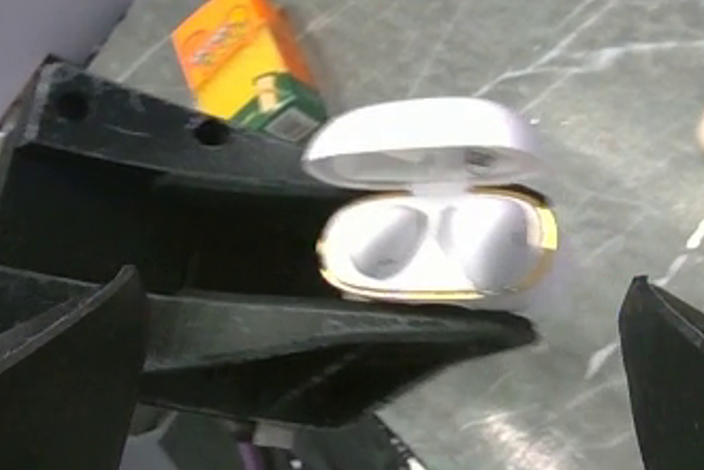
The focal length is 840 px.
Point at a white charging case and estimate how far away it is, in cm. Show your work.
Pixel: (444, 231)
Edges: (430, 99), (430, 302)
Size in pixels = 302 - 99 = 203 px
Actual size ≈ 4.2 cm
Distance = focal length * actual size / size in pixels = 840 * 4.2 / 203 = 17.4 cm
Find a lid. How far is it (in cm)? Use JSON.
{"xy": [391, 146], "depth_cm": 17.2}
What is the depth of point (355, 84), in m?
0.599
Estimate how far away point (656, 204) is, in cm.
48.0
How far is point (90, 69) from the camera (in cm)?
73.1
